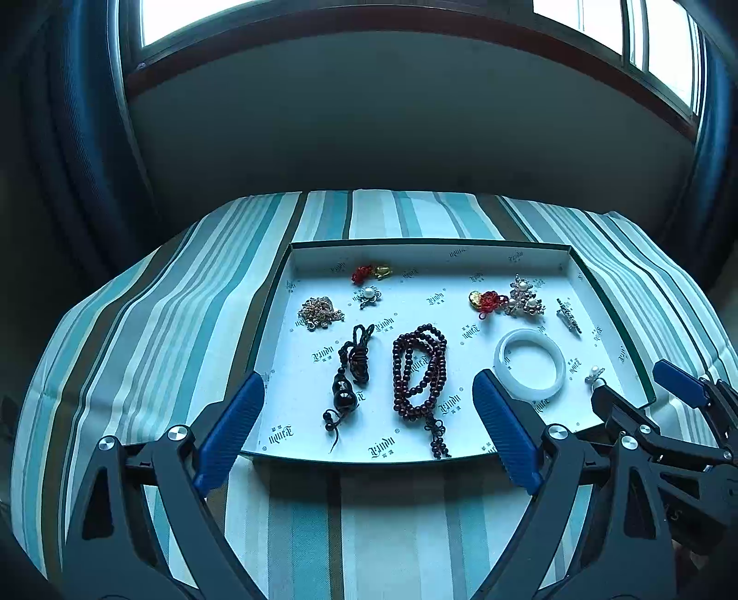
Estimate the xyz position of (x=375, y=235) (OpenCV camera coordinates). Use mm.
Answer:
(8, -79, 351)

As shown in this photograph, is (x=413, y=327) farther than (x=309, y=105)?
No

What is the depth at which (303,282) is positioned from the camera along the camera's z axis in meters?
0.292

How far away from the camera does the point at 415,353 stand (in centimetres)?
22.8

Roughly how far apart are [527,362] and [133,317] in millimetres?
431

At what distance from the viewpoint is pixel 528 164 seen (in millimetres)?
627

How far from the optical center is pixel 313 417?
7.51 inches

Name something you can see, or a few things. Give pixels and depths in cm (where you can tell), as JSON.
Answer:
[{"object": "shallow printed tray", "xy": [461, 249], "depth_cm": 28.6}, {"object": "dark bead strand", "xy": [416, 370]}]

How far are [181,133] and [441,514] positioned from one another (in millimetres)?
899

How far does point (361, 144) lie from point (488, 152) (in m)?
0.328

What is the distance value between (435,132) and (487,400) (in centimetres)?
67.4

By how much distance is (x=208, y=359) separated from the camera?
0.227m

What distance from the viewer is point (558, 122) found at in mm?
524

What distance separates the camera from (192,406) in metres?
0.193

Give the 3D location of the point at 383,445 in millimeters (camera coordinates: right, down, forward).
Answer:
(10, 100, 175)

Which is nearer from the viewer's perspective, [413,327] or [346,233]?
[413,327]

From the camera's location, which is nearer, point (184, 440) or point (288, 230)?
point (184, 440)

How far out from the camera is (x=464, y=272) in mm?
295
